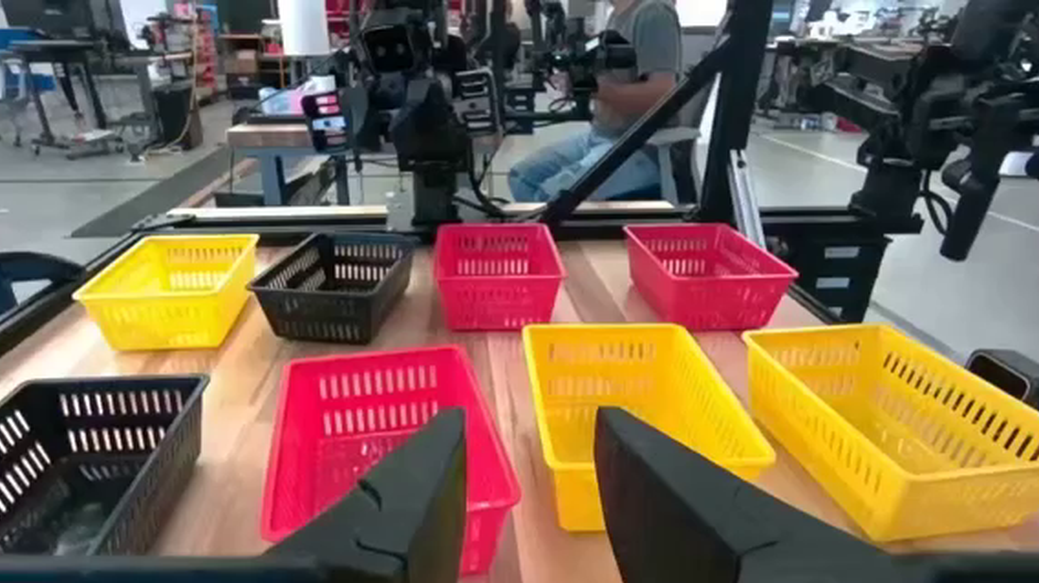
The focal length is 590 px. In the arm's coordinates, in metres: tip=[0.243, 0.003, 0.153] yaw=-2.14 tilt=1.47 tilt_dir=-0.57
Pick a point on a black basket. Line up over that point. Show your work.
Black basket: pixel (55, 481)
Where the gripper would land: below the picture
Offset right in the picture ≈ -0.265 m
Offset up in the picture ≈ 0.183 m
Picture right, in the arm's axes = (cos(yaw), sin(yaw)) = (cos(-2.14), sin(-2.14)) = (-0.539, -0.842)
Picture up, in the arm's axes = (-sin(yaw), cos(yaw)) = (0.842, -0.539)
Move = offset right * picture right + offset up * picture up = -0.265 * (-0.539, -0.842) + 0.183 * (0.842, -0.539) = (0.297, 0.124) m
Goal = tip + move = (0.243, 0.003) + (0.297, 0.124) = (0.540, 0.127) m
Length of the move = sqrt(0.297^2 + 0.124^2) = 0.322 m
Already lined up (within 0.02 m)? 0.322 >= 0.02, so no
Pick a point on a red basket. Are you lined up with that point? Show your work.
Red basket: pixel (357, 401)
Where the gripper would land: below the picture
Offset right in the picture ≈ -0.094 m
Offset up in the picture ≈ 0.238 m
Picture right, in the arm's axes = (cos(yaw), sin(yaw)) = (cos(-2.14), sin(-2.14)) = (-0.539, -0.842)
Picture up, in the arm's axes = (-sin(yaw), cos(yaw)) = (0.842, -0.539)
Move = offset right * picture right + offset up * picture up = -0.094 * (-0.539, -0.842) + 0.238 * (0.842, -0.539) = (0.251, -0.049) m
Goal = tip + move = (0.243, 0.003) + (0.251, -0.049) = (0.494, -0.046) m
Length of the move = sqrt(0.251^2 + (-0.049)^2) = 0.256 m
Lined up (within 0.02 m)? 0.256 >= 0.02, so no
